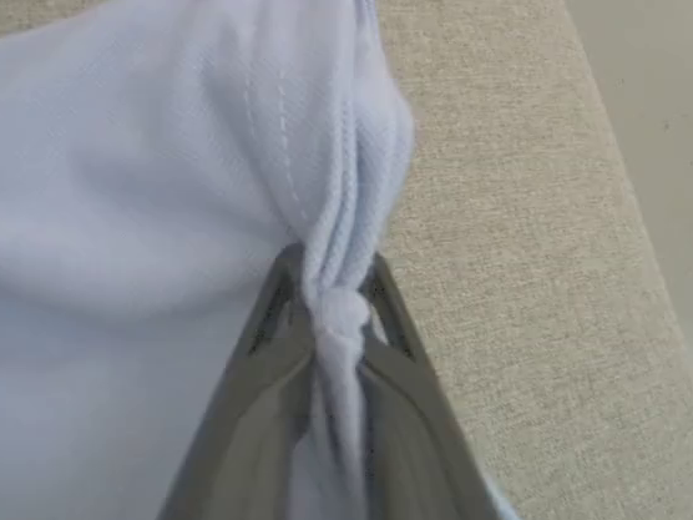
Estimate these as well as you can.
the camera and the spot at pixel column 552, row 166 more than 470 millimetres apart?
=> No
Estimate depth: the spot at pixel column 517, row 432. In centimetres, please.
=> Somewhere near 18.1 centimetres.
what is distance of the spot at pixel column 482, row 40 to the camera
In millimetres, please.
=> About 221 millimetres from the camera.
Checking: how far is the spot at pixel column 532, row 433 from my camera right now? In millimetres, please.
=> Approximately 182 millimetres.
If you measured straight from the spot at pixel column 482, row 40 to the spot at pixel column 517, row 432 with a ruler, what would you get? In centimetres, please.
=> Just about 13.4 centimetres.
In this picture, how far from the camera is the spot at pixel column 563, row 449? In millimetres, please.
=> I'd say 182 millimetres.
